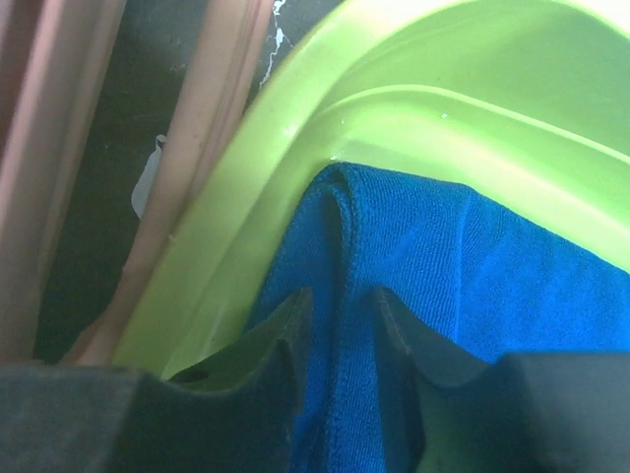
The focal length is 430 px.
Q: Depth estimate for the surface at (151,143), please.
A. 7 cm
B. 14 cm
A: B.
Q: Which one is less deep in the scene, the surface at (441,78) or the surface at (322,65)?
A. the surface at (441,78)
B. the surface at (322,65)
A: B.
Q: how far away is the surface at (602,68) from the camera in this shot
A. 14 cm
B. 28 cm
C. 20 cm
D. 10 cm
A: D.
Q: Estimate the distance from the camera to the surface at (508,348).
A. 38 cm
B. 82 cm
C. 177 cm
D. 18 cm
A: D.
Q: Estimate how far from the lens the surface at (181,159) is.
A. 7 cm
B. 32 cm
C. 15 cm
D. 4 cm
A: A.
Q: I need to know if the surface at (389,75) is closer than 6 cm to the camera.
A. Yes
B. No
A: B.
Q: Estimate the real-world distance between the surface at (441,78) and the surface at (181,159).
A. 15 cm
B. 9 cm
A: B.
